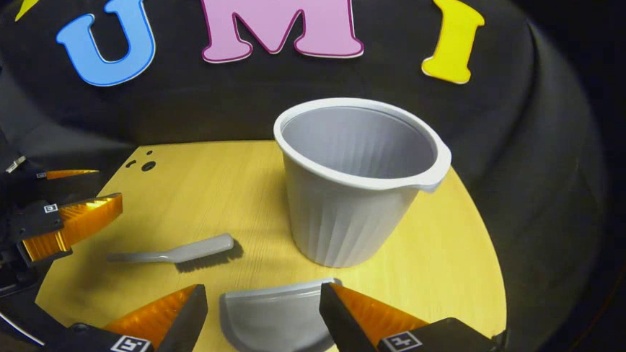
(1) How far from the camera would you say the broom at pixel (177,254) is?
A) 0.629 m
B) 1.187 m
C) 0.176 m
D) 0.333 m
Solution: D
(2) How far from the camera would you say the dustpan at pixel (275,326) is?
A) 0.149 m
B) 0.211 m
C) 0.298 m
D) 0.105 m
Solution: C
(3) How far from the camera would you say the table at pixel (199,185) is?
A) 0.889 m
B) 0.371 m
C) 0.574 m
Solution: C
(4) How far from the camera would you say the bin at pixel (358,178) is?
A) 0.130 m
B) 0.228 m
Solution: B
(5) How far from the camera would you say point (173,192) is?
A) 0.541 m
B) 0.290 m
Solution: A
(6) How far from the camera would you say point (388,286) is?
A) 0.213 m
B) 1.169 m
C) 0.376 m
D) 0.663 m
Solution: C
